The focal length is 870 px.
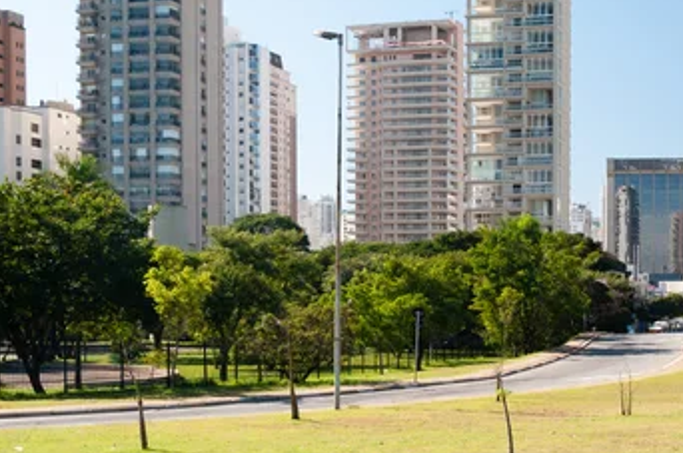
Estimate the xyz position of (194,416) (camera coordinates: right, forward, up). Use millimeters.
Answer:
(-5032, 31612, -6582)

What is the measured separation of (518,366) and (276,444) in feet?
119

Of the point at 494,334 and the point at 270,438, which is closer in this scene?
the point at 270,438

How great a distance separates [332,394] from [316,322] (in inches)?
338

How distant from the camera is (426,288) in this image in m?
63.9

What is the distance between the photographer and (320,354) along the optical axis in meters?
47.4

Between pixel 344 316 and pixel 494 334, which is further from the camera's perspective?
pixel 494 334

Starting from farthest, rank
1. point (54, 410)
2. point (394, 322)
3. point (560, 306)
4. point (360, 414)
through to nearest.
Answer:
point (560, 306) → point (394, 322) → point (54, 410) → point (360, 414)

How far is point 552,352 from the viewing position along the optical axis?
65222 millimetres

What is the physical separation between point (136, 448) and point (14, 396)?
2538cm

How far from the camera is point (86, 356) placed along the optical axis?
76839 mm

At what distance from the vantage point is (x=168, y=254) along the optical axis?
49.2 m

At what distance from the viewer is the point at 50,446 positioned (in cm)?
2088

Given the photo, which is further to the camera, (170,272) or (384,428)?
(170,272)

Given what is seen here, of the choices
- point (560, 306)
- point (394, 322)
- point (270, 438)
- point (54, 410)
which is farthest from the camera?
point (560, 306)

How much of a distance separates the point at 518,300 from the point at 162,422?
40.7 m

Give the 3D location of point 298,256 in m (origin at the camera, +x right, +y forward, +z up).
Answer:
(-3.68, 78.21, -2.62)

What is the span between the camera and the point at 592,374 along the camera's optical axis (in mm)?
48174

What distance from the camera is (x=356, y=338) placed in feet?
187

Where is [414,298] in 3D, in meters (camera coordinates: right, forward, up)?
(4.90, 58.09, -4.78)

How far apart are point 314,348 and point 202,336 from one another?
679cm

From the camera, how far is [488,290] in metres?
67.8

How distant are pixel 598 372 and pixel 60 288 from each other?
29332 mm
